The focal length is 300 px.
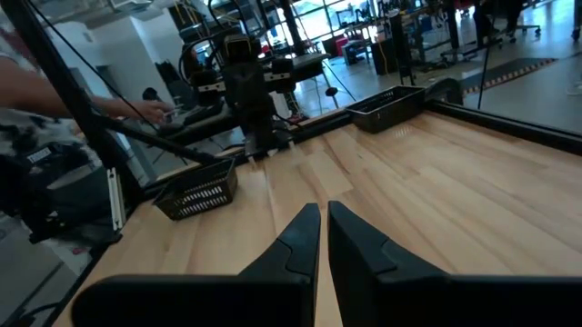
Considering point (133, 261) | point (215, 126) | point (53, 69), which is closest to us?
point (133, 261)

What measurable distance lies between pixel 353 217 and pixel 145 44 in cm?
494.9

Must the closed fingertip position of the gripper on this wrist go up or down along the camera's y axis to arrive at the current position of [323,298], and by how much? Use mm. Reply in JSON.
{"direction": "down", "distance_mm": 116}

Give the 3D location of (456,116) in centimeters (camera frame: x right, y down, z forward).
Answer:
(32.0, -9.5, 57.9)

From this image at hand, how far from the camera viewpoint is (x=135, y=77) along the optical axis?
426.0 centimetres

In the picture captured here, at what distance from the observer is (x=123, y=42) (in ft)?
13.47

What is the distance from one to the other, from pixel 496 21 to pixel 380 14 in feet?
4.41

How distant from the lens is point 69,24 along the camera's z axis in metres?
3.83

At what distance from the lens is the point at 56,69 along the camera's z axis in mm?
568

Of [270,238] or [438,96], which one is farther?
[438,96]

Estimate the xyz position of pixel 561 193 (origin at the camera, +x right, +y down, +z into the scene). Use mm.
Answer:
(290, 31, 317)

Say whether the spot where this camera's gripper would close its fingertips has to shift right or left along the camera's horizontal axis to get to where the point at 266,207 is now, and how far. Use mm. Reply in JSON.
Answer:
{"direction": "left", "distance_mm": 55}

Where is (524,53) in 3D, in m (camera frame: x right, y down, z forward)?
(2.551, -1.239, 3.236)

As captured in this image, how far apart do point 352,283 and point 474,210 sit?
32.6 centimetres

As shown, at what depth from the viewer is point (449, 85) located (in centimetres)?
65.7

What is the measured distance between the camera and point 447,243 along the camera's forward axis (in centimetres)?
30.7

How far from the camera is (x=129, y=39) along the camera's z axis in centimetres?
412.1

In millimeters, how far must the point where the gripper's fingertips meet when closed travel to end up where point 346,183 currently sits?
394

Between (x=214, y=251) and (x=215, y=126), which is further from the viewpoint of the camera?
(x=215, y=126)

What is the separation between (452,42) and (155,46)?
13.355ft

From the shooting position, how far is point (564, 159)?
1.199 ft

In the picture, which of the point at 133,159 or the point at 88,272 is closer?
the point at 88,272

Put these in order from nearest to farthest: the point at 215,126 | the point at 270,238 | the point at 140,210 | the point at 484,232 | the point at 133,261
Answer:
1. the point at 484,232
2. the point at 270,238
3. the point at 133,261
4. the point at 140,210
5. the point at 215,126

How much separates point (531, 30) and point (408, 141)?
460.3 cm

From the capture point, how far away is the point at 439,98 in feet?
2.14

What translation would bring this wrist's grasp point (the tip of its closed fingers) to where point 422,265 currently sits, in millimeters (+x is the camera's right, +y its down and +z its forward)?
(18, 3, -45)

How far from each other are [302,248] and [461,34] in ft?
15.83
